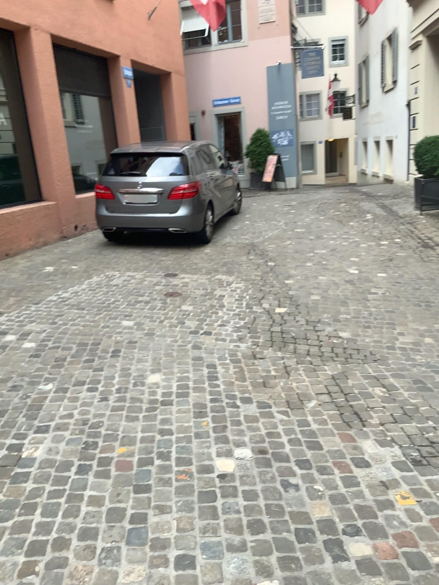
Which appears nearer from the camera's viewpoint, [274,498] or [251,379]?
[274,498]

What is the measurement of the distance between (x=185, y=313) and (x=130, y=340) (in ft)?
2.52

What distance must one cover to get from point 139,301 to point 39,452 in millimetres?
2497

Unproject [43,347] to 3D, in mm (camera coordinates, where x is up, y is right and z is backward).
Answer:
(-487, -1390, -3896)

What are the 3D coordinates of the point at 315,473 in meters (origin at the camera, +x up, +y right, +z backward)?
(-0.94, 0.49, -2.46)

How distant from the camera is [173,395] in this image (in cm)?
319

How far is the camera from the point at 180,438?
2.72 meters

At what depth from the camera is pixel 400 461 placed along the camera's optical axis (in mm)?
2576

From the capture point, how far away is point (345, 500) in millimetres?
2285

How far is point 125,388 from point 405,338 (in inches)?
94.2

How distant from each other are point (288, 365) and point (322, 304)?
4.57 ft

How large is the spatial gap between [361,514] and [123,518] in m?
1.06

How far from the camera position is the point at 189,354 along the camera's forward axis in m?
3.82

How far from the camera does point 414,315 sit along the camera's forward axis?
4633mm

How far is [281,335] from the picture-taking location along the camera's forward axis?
4180 mm

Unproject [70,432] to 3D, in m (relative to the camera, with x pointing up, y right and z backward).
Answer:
(-0.82, -0.83, -2.77)

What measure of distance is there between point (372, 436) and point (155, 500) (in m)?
1.29

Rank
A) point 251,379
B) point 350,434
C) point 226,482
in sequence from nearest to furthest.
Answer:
point 226,482, point 350,434, point 251,379

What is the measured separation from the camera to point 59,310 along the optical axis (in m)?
4.71

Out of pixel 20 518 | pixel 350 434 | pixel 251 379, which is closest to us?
pixel 20 518

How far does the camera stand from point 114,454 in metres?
2.58

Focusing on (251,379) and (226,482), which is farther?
(251,379)
